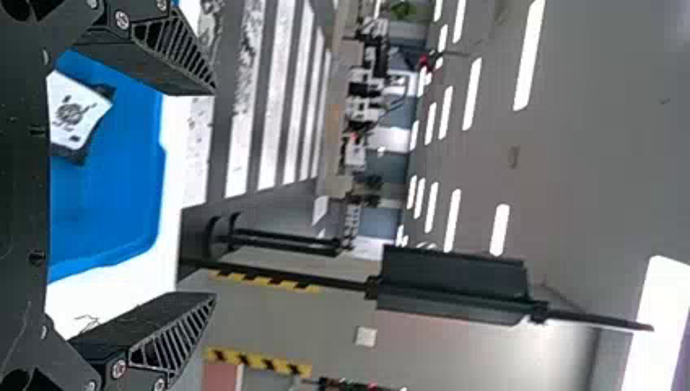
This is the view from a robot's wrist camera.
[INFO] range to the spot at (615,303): 220.3 centimeters
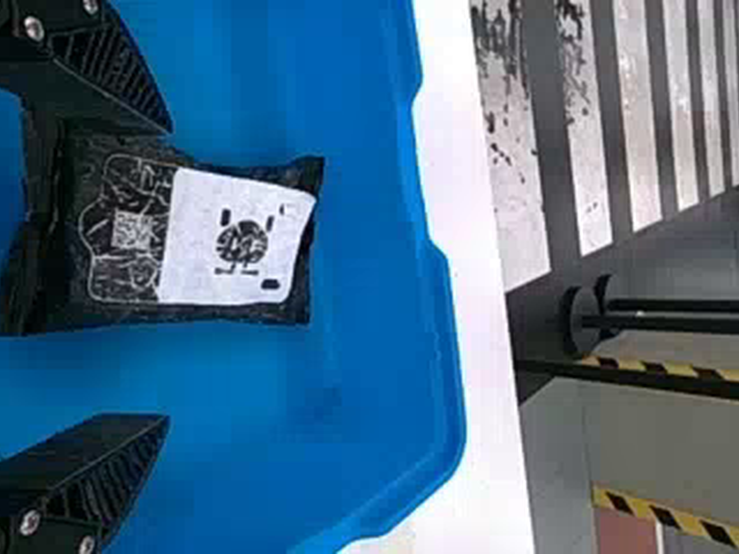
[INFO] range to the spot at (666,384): 138.4 centimeters
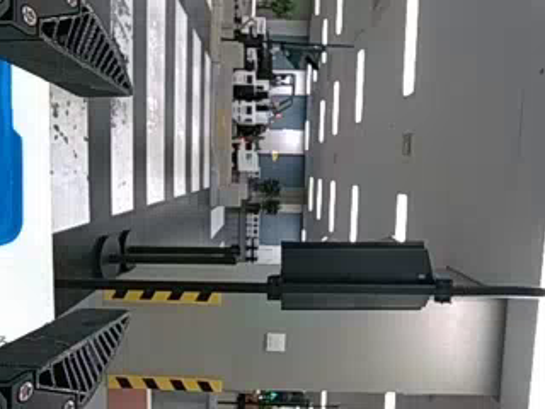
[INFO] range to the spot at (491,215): 267.0 centimeters
